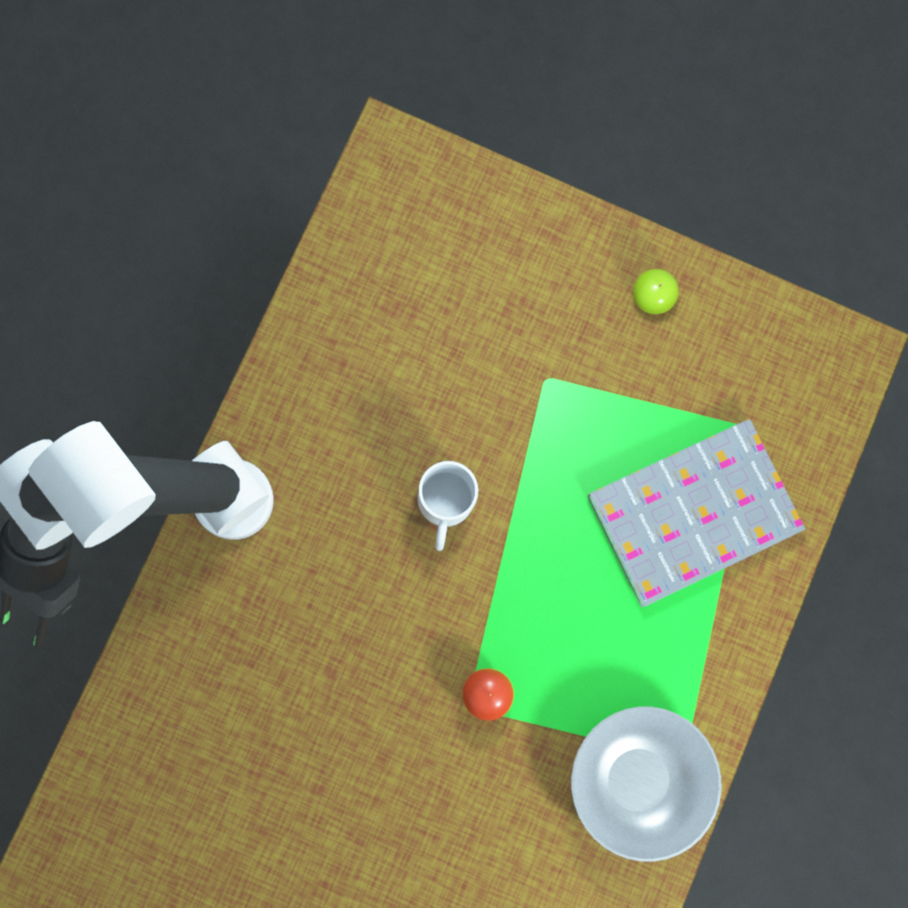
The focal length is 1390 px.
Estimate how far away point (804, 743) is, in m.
2.73
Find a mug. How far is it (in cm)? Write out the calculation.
Position in the image: (447, 496)
Edge pixels: (420, 485), (464, 518)
Span in the image = sqrt((464 - 420)^2 + (518 - 485)^2) = 55 px
Physical span: about 7.3 cm
Distance from the camera = focal length * physical span / span in the image = 1390 * 7.3 / 55 = 184.5 cm
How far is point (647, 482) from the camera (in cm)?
182.9
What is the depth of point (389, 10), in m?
2.92
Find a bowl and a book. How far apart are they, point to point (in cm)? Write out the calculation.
Bowl: pixel (646, 784), depth: about 178.9 cm
Book: pixel (695, 512), depth: about 182.6 cm
Offset in the image plane: about 35.5 cm
Depth offset = 182.6 - 178.9 = 3.7 cm
Total distance = sqrt(offset in the image plane^2 + depth offset^2) = sqrt(35.5^2 + 3.7^2) = 35.7 cm
